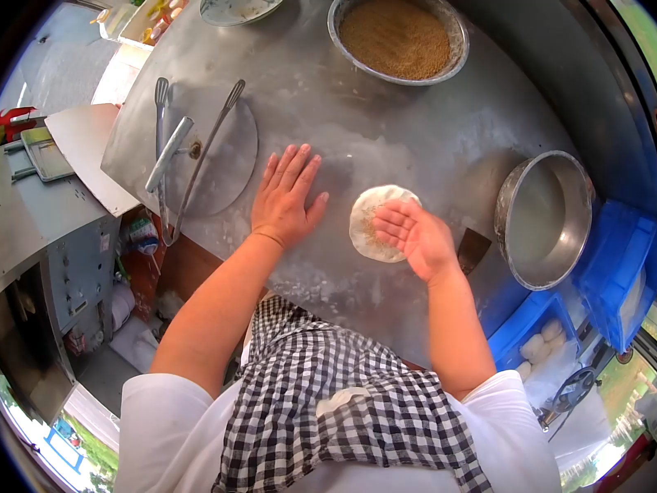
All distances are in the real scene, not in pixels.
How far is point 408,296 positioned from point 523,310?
1.079ft

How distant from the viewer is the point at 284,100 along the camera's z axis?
37.0 centimetres

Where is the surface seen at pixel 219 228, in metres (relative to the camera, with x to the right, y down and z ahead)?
(-0.205, -0.035, 0.446)

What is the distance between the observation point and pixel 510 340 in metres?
0.454

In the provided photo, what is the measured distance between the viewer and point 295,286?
0.481 metres

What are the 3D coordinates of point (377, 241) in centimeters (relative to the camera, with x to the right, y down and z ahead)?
(8.4, -0.8, 43.5)

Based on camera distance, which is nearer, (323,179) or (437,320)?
(437,320)

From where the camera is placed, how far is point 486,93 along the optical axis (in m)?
0.354

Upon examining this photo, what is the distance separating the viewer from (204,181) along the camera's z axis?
0.411 m

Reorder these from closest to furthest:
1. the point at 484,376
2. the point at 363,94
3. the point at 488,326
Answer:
the point at 484,376 → the point at 363,94 → the point at 488,326

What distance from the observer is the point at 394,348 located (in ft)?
1.793

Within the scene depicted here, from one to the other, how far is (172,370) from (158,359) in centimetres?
2.1

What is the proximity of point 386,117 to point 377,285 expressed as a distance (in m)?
0.310

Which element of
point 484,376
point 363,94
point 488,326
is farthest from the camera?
point 488,326

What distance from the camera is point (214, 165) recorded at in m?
0.401

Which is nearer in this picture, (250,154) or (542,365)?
(250,154)

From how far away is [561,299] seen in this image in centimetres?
41.3

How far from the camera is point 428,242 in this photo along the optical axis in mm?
345

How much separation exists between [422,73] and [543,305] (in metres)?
0.564

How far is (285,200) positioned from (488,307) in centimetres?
50.3

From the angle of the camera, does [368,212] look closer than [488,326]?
Yes

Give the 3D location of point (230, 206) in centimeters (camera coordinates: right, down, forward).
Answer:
(-17.9, -7.4, 43.3)

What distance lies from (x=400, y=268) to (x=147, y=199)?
527 mm
